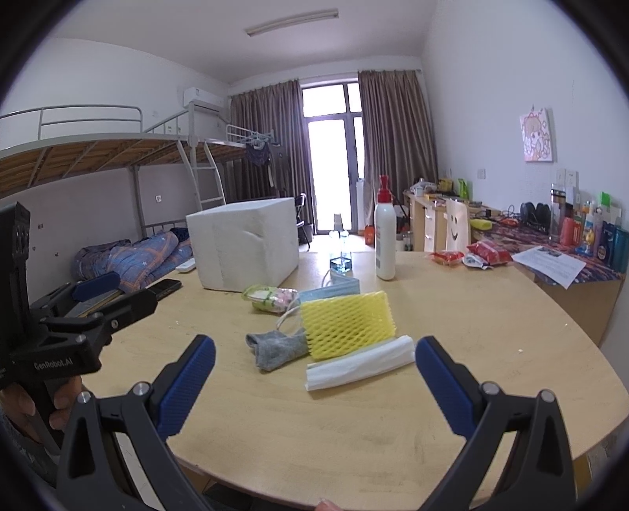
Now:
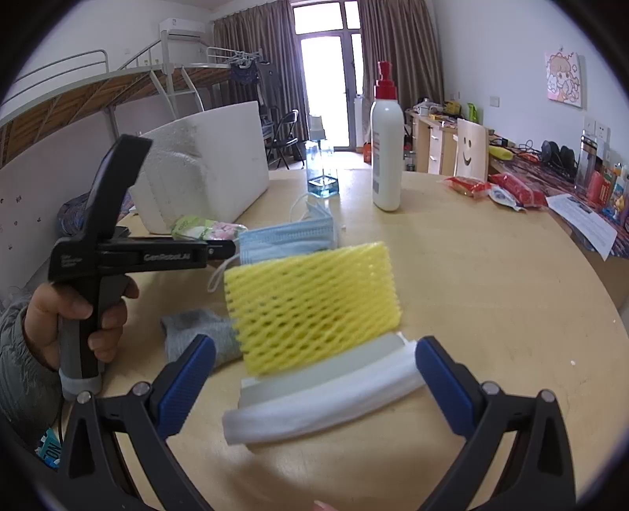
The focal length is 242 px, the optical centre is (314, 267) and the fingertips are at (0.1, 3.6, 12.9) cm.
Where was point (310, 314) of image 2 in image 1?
[347, 326]
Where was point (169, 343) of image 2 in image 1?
[259, 344]
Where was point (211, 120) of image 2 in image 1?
[270, 211]
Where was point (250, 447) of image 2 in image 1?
[316, 396]
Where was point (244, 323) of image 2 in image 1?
[312, 329]
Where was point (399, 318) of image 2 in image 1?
[394, 332]
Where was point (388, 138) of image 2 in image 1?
[386, 230]
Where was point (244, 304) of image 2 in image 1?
[313, 319]
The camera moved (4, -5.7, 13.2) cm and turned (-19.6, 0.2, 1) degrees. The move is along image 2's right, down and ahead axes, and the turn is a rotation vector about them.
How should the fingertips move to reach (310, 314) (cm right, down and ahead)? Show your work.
Match in image 1: (347, 326)
Lens distortion: small
With the camera's turn undone = (347, 326) rotated by (19.6, -0.2, -1) degrees = (346, 241)
Parallax in y = 241 − 314 = -73 px
Pixels from centre = 241 − 267 = -26 px
Depth = (focal length × move down − pixels from centre × move ahead) ÷ parallax = (242 × (-5.7) − (-26) × 13.2) ÷ (-73) = (-1379.4 − (-343.2)) ÷ (-73) = -1036.2 ÷ (-73) = 14.2 cm
Right of the camera = (x − centre x) × depth ÷ focal length = (310 − 314) × 14.2 ÷ 242 = -0.2 cm
Down from the camera = (y − centre y) × depth ÷ focal length = (314 − 267) × 14.2 ÷ 242 = 2.8 cm
Offset = (right, down, depth) − fingertips = (-0.2, 2.8, 14.2) − (0.1, 3.6, 12.9) = (-0.3, -0.8, 1.3) cm
Would the fingertips close on that exact spot? maybe
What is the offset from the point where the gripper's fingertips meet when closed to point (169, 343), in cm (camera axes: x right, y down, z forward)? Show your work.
Match in image 1: (259, 344)
Lens distortion: too large to triangulate
Estimated depth ≈ 14.3 cm
Right of the camera ≈ -10.3 cm
Down from the camera ≈ 5.4 cm
Offset = (right, down, depth) − fingertips = (-10.3, 5.4, 14.3) − (0.1, 3.6, 12.9) = (-10.4, 1.8, 1.4) cm
Would the fingertips close on that exact spot? no
